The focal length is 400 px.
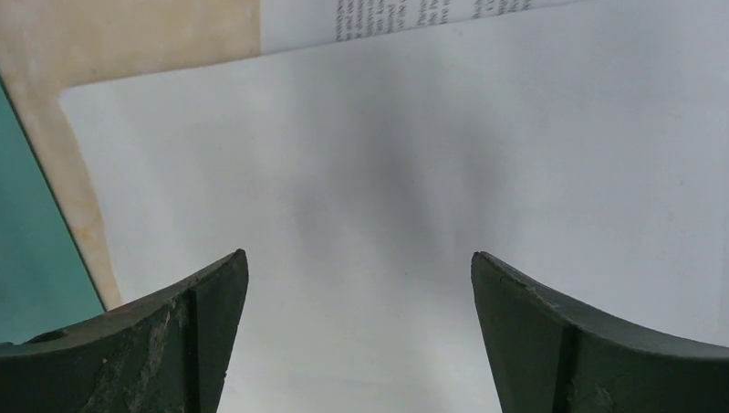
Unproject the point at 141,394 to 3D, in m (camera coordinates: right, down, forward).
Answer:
(-0.044, 0.037, 0.079)

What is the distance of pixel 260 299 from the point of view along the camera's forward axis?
0.695 ft

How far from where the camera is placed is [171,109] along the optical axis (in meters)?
0.20

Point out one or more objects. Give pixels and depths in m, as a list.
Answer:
- files (437, 164): 0.173 m

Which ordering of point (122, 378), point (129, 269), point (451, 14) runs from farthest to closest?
point (129, 269)
point (451, 14)
point (122, 378)

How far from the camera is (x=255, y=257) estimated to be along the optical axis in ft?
0.68

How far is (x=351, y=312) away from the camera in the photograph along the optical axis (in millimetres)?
201

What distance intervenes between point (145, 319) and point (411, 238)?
122 millimetres

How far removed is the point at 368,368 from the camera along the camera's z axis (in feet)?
0.68

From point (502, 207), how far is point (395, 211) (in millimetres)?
47

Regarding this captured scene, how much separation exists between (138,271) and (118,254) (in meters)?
0.01

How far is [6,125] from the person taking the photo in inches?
8.72

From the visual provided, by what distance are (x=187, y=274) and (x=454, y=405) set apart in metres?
0.16

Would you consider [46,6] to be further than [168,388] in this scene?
Yes

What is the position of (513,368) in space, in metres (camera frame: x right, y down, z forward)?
(0.041, 0.045, 0.108)

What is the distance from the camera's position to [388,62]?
6.53 inches

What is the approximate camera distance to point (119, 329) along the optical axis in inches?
3.01

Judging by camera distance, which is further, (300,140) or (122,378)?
(300,140)
